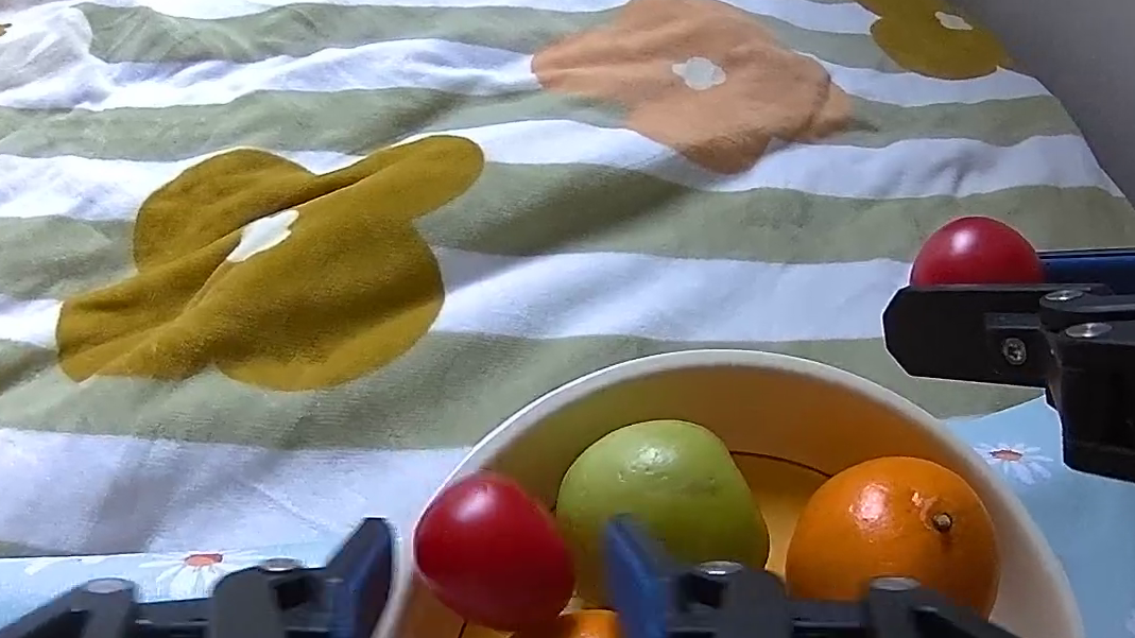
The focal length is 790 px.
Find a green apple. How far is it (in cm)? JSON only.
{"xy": [674, 476], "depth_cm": 17.9}
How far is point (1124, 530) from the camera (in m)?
0.236
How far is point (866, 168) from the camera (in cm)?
62.0
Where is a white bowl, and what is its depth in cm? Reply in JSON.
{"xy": [810, 414], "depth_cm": 22.3}
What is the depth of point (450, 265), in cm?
50.8
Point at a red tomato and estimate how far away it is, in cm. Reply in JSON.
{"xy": [492, 552], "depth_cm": 14.4}
